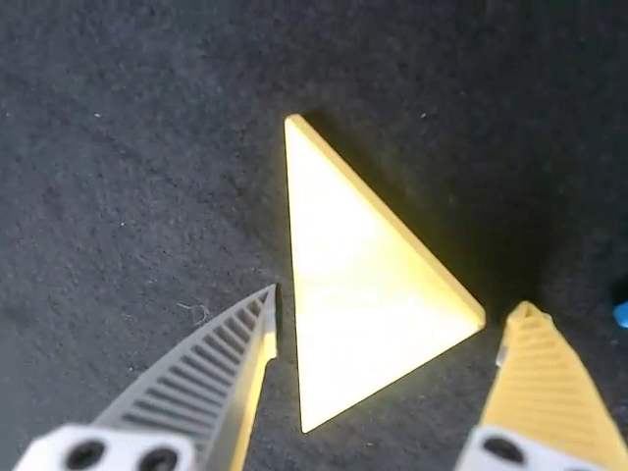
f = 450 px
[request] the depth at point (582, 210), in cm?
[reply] 10.7 cm
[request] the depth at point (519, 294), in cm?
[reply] 12.2 cm
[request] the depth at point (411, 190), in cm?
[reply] 12.0 cm
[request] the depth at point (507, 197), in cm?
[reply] 11.2 cm
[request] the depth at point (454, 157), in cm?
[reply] 11.2 cm
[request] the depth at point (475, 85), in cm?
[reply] 10.4 cm
